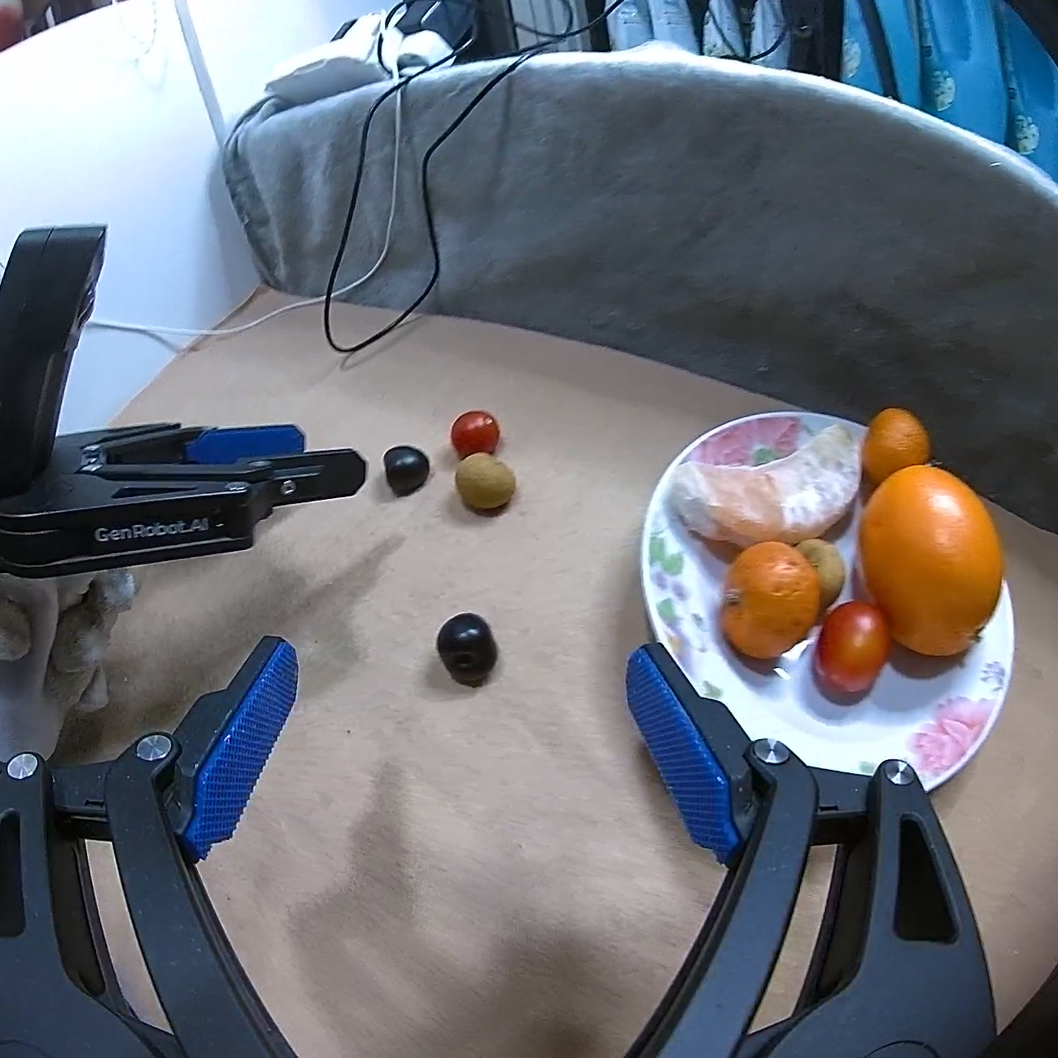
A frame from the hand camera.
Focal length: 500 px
Operator: Hey, how wide's the dark round fruit at (465, 648)? Roughly is fine. Tell me briefly.
Robot: Around 2 centimetres, I'd say.
Operator: depth of the cherry tomato at (854, 633)
Roughly is fine. Answer in a sentence.
Robot: It's roughly 13 centimetres from the lens.
